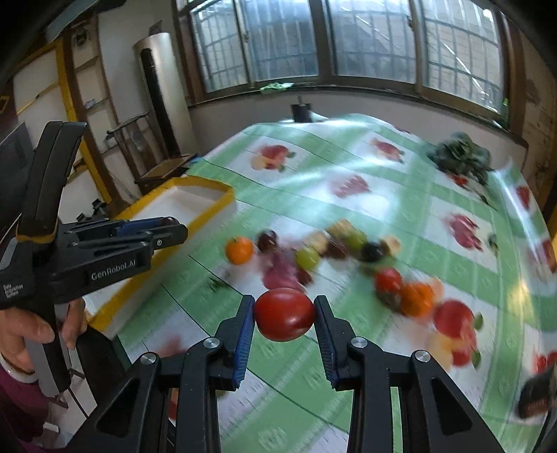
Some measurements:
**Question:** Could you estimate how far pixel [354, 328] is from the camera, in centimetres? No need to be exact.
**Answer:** approximately 19cm

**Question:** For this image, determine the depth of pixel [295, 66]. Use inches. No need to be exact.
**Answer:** approximately 48in

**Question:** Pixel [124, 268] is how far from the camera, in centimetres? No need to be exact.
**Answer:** approximately 11cm

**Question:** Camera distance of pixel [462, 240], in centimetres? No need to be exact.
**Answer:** approximately 24cm

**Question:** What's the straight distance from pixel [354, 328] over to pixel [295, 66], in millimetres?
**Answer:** approximately 1799mm

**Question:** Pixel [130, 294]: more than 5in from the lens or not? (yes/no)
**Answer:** yes

